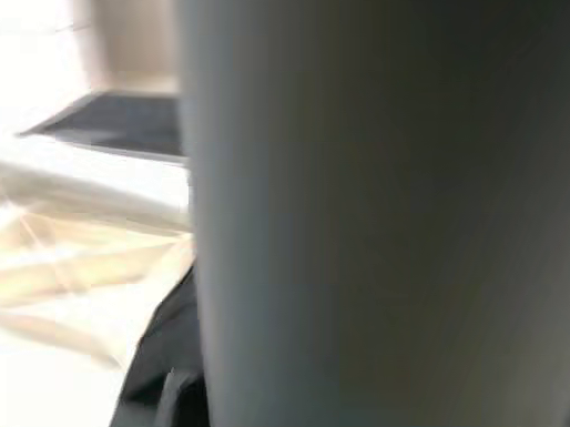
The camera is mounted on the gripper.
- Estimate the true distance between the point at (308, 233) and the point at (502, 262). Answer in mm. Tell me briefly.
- Looks like 20 millimetres.
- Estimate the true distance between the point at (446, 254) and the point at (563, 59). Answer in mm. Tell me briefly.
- Looks like 20 millimetres.
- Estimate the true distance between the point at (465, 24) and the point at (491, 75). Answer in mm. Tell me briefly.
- Looks like 5 millimetres.
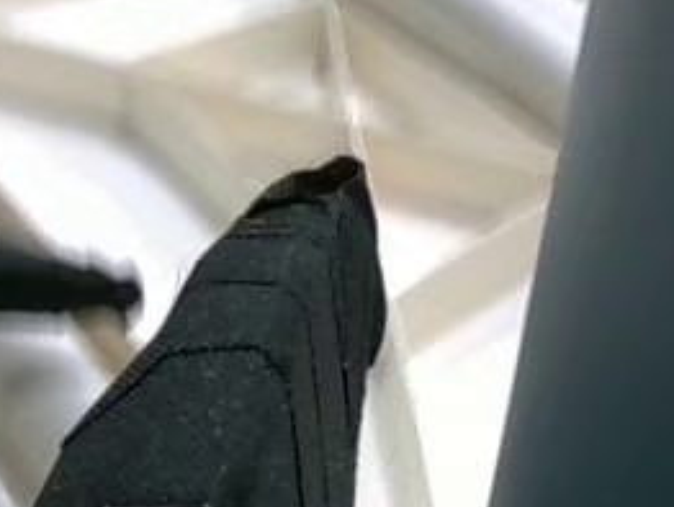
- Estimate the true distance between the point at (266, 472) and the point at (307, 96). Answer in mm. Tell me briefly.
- Looks like 371 millimetres.
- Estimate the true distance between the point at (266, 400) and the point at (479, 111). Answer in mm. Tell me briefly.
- Looks like 360 millimetres.
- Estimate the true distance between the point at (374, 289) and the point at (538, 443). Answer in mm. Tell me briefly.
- Looks like 28 millimetres.
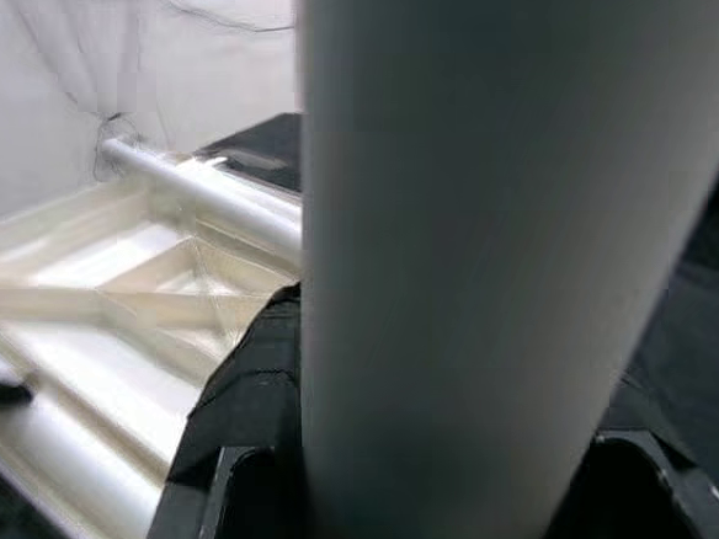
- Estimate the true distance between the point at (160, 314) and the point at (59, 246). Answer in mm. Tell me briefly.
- Looks like 158 millimetres.
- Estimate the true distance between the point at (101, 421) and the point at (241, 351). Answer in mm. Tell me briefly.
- Looks like 262 millimetres.
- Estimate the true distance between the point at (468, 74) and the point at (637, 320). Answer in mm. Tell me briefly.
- Looks like 34 millimetres.
